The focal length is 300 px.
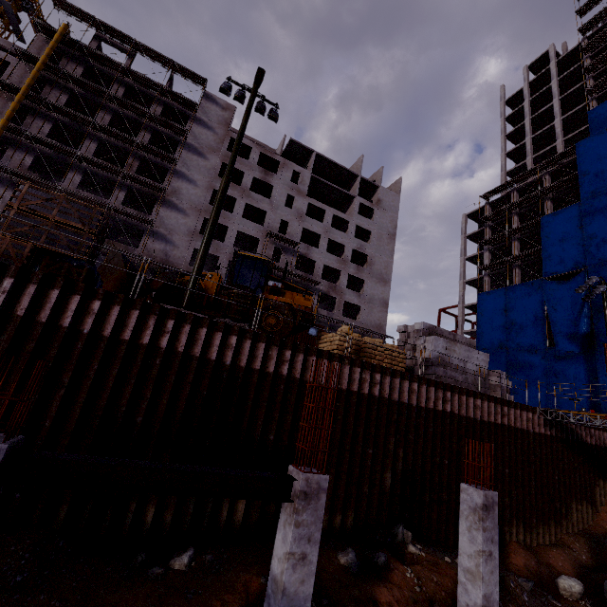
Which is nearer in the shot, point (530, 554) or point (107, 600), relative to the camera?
point (107, 600)

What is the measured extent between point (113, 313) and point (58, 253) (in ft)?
9.02

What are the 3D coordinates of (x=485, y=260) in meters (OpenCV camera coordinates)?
(26.28, -6.24, 43.91)

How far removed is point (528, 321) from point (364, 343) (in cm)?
3075

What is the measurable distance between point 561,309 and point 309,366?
110 ft

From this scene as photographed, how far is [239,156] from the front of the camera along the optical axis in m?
42.2

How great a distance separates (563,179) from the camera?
35594mm

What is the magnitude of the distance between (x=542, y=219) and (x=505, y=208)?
647cm

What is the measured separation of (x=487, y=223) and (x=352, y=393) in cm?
4522

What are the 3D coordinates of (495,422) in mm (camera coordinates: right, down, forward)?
(9339, 5788, 14758)

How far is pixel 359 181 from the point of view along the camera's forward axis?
48250 mm

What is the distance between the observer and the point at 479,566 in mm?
7043

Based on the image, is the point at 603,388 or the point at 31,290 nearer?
the point at 31,290

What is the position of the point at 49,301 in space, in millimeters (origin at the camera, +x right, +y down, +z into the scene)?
(-6779, -63, 8109)

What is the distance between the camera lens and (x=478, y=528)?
23.9ft

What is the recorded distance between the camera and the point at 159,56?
3525cm

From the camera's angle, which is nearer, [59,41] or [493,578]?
[493,578]

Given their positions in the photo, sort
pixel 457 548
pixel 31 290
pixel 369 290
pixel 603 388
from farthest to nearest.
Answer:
pixel 369 290
pixel 603 388
pixel 457 548
pixel 31 290

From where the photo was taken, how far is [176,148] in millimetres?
37406

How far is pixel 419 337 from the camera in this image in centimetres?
1577

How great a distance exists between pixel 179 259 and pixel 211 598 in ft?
101

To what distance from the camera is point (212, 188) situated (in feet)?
119

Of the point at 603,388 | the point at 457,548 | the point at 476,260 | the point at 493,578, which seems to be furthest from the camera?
the point at 476,260
